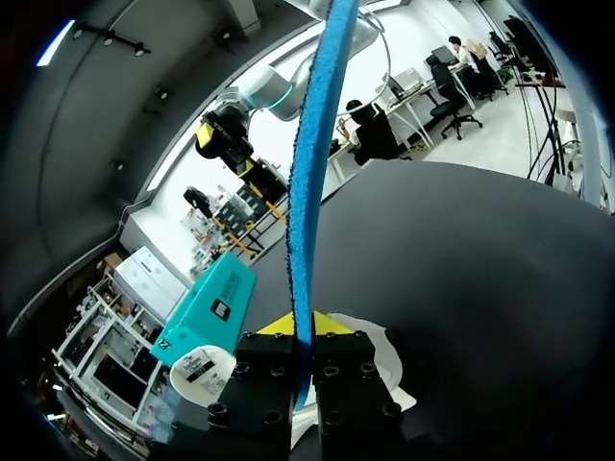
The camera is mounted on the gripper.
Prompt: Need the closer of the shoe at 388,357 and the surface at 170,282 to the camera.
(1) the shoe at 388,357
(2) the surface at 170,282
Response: (1)

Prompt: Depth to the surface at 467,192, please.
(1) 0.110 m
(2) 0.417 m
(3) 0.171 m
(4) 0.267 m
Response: (4)

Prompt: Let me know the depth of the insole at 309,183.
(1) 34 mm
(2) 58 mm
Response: (2)

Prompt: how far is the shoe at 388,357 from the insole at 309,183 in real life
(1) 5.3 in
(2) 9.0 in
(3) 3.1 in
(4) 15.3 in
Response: (1)

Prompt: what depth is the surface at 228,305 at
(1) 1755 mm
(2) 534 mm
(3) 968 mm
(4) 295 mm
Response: (2)

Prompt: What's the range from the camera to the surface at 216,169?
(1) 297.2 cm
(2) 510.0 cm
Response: (1)

